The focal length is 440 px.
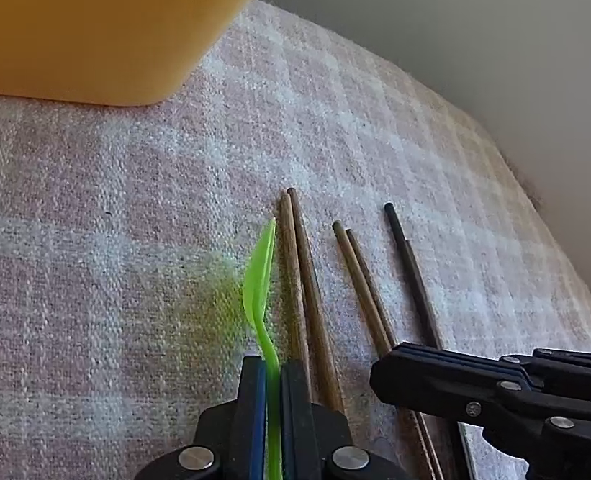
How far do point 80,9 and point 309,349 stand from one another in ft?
0.418

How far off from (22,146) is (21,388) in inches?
2.84

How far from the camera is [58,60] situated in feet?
0.365

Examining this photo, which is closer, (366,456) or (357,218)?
(366,456)

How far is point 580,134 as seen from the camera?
356 mm

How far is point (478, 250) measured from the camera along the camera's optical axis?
25.4 cm

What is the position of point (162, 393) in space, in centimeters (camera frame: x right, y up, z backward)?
(-3.6, -4.1, -11.1)

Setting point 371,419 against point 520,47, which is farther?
point 520,47

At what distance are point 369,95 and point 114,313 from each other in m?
0.201

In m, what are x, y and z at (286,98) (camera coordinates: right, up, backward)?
(-0.004, 0.067, -0.204)

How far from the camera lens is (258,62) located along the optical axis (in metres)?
0.203

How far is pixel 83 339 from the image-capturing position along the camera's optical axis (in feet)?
0.343

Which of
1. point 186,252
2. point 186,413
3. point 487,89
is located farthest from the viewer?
point 487,89

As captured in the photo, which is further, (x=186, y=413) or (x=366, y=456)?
(x=186, y=413)

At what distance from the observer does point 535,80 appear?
1.146ft

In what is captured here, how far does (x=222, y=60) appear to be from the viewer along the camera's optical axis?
18.8cm

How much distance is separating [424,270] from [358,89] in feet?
0.371

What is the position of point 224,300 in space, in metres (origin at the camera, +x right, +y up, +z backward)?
(-0.022, -0.019, -0.136)

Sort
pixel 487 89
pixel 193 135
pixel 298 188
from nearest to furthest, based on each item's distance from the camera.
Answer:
pixel 193 135, pixel 298 188, pixel 487 89

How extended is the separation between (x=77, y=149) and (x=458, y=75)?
361mm

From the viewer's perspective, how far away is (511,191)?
0.333 m

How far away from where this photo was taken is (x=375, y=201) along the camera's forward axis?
20.8 centimetres

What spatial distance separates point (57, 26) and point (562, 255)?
15.66 inches
